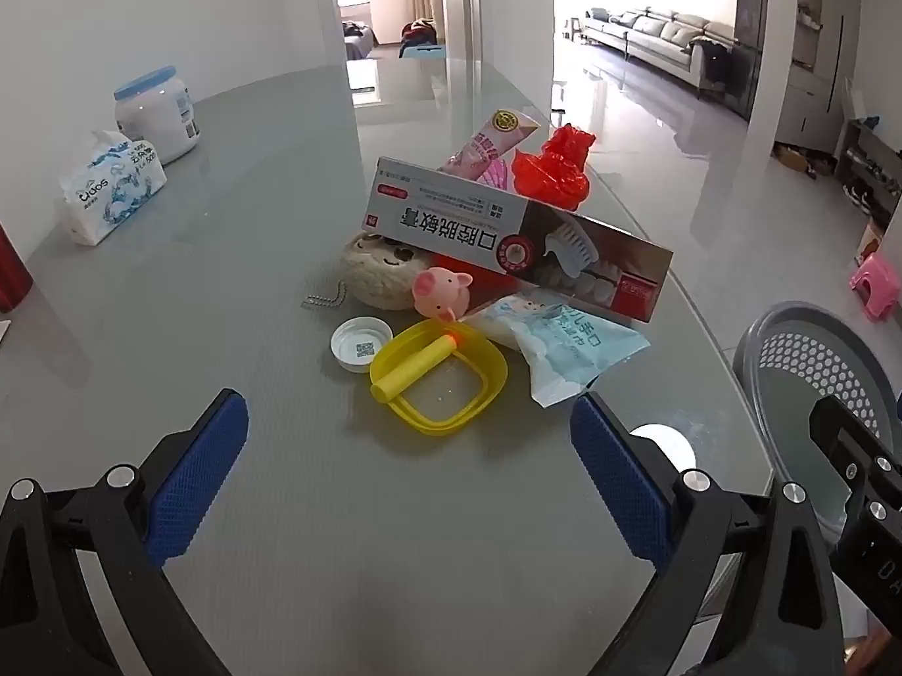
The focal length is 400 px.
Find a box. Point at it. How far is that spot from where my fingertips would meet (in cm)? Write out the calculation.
Where the fingertips would meet: at (409, 386), depth: about 13.1 cm
Box: at (480, 225), depth: about 25.9 cm
Forward = object depth - fingertip depth = 25.9 - 13.1 = 12.8 cm
Right of the fingertips: about 4.7 cm
Down from the fingertips: about -7.1 cm
Straight-line distance = sqrt(forward^2 + right^2 + down^2) = sqrt(12.8^2 + 4.7^2 + (-7.1)^2) = 15.4 cm
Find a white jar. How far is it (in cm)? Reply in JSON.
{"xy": [152, 109], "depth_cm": 52.2}
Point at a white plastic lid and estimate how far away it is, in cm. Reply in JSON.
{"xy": [360, 338], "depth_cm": 27.3}
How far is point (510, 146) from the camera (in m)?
0.285
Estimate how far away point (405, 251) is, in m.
0.284
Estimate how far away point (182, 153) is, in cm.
59.7
